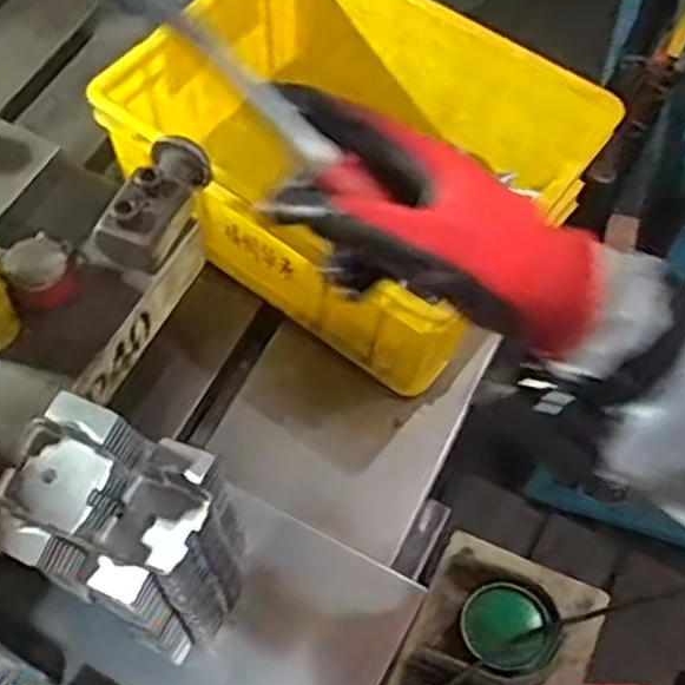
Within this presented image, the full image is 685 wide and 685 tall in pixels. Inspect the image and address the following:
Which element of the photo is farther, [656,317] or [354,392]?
[354,392]

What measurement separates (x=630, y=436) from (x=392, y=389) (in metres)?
0.279

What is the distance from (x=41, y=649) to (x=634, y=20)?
1.364m

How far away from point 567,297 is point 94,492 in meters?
0.266

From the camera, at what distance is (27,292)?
50.9 cm

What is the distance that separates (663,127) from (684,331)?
2.844 feet

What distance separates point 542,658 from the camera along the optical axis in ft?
2.131

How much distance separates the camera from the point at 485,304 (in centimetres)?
36.0

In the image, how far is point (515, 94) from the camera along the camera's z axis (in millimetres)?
706

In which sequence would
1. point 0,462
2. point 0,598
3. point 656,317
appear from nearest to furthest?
1. point 656,317
2. point 0,462
3. point 0,598

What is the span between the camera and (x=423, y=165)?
14.05 inches

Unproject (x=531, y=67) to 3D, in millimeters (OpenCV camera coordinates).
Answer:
(151, -220, 684)

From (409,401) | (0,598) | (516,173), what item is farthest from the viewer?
(516,173)

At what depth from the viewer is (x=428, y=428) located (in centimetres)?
65.5

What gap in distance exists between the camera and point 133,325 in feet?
1.789

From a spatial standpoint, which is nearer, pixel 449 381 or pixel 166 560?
pixel 166 560

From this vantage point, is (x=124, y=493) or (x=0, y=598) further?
(x=0, y=598)

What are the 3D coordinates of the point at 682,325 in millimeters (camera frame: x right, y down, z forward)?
(152, -7, 378)

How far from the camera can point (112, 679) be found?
53.2 cm

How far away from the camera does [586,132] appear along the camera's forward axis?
682 mm

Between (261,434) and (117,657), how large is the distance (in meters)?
0.197

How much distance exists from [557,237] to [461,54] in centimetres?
40.3

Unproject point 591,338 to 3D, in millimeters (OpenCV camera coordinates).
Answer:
(108, -1, 364)
